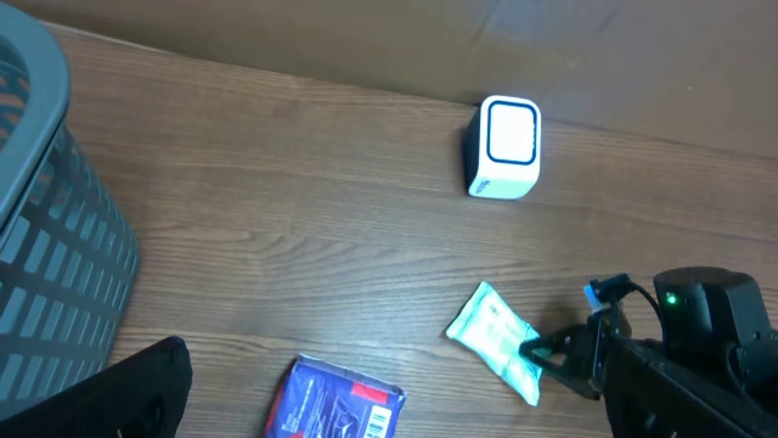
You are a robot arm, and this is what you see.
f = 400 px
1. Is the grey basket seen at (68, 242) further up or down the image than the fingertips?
up
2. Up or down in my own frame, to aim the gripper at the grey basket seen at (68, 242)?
down
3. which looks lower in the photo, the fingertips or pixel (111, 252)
the fingertips
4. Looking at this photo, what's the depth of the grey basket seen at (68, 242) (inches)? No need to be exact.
11
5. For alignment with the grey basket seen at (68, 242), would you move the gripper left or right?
left
